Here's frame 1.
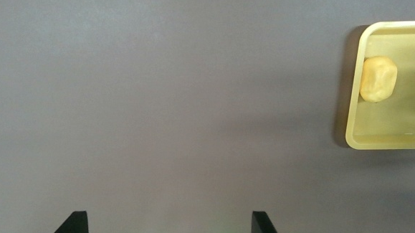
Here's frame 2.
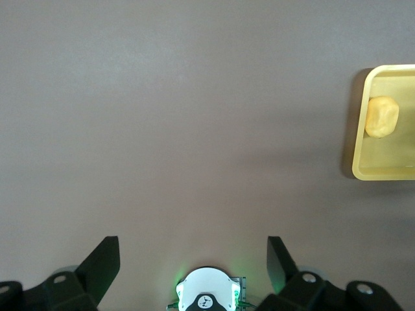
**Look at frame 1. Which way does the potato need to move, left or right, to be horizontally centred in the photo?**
Left.

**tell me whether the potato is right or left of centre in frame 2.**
Right.

